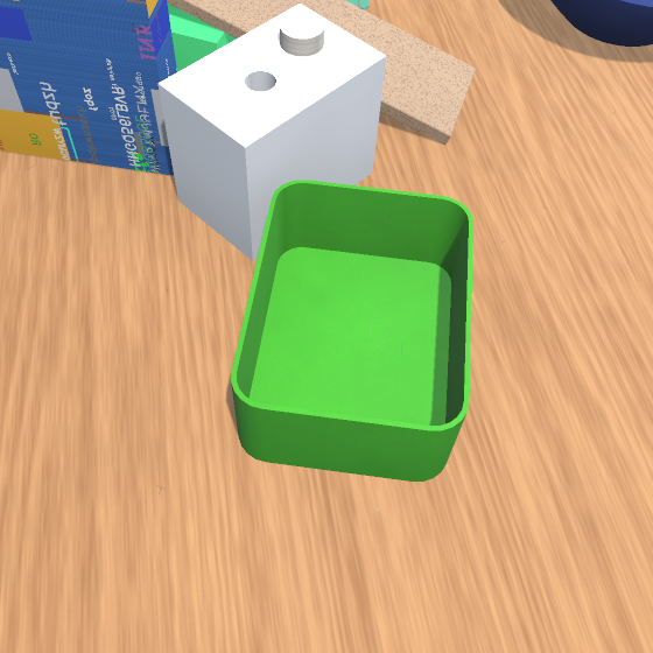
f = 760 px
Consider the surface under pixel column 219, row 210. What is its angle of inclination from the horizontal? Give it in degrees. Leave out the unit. 90
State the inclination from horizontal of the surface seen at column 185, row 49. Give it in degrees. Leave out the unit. 90
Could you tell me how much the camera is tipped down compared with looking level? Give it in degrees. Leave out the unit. 56
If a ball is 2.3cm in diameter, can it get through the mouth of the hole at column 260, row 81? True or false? False.
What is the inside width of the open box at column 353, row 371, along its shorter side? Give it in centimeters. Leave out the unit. 8.3
